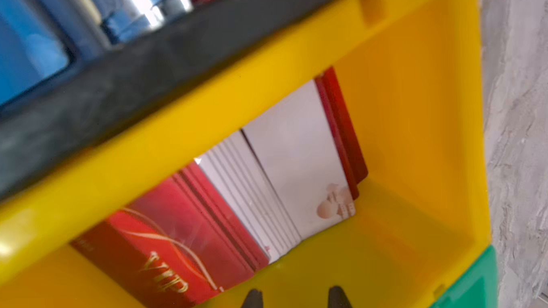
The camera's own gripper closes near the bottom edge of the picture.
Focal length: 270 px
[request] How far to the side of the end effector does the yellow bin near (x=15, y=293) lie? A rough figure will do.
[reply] Left by 3 in.
